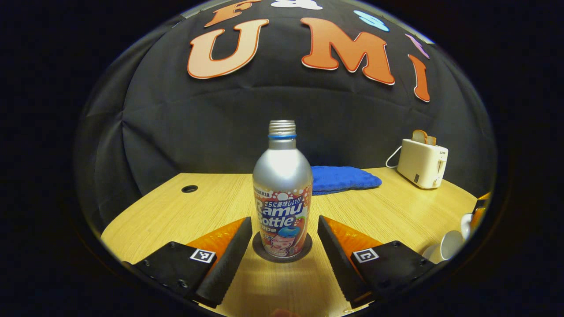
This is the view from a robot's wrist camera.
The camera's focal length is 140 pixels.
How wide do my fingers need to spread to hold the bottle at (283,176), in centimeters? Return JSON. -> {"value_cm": 5.0}
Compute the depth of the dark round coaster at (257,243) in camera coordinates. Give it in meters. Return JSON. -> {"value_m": 0.166}
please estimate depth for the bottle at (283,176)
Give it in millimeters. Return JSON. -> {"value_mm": 108}
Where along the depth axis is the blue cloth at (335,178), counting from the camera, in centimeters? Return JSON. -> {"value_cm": 34.2}
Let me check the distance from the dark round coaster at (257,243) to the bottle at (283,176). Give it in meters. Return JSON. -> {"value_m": 0.137}
